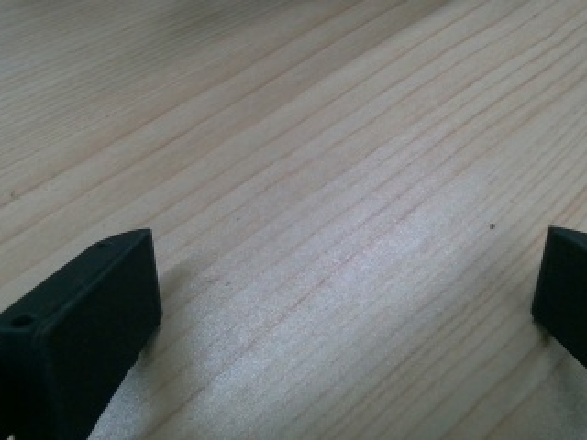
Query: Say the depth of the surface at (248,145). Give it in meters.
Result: 0.133 m.
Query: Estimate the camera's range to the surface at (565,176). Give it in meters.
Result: 0.123 m.
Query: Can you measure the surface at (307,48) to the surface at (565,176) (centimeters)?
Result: 10.1 cm.
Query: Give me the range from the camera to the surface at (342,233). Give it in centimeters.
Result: 11.6 cm.
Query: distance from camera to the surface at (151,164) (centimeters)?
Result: 13.0 cm.
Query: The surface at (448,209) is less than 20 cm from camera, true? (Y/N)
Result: Y.
